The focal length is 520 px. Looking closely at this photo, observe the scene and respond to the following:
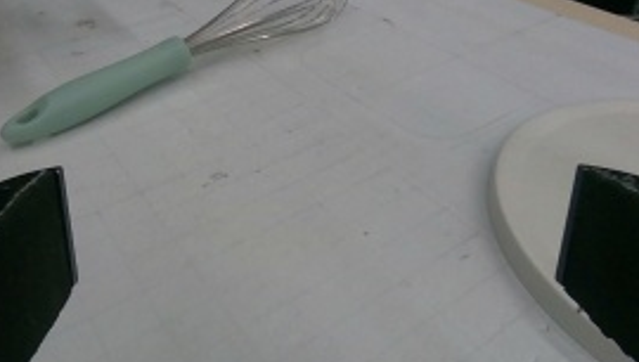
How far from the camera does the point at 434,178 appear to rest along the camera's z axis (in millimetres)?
278

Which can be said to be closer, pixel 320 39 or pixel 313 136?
pixel 313 136

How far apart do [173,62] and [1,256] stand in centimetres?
28.6

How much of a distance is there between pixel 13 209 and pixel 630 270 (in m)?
0.090

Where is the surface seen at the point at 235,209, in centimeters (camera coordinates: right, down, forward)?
(-4.2, 1.4, 25.3)

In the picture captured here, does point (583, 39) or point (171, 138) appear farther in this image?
point (583, 39)

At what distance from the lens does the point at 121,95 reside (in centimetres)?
31.1

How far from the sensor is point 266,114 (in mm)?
317

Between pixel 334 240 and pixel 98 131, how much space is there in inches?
6.33

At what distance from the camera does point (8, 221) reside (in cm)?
6.7

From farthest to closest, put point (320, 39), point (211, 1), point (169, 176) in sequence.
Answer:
1. point (211, 1)
2. point (320, 39)
3. point (169, 176)

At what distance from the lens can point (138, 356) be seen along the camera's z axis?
190 millimetres

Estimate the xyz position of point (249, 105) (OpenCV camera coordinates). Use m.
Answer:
(-0.045, -0.049, 0.326)

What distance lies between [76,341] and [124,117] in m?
0.158

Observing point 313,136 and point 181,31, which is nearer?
point 313,136

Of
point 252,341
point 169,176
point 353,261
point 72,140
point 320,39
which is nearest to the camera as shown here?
point 252,341

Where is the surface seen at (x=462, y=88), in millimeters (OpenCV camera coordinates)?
(93, -61, 351)

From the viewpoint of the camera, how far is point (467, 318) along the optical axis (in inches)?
8.41

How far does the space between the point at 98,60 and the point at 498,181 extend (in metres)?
0.286

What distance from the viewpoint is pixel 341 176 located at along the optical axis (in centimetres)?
27.6

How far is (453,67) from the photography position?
1.224 ft

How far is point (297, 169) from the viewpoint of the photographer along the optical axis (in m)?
0.279

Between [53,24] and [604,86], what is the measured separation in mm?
422
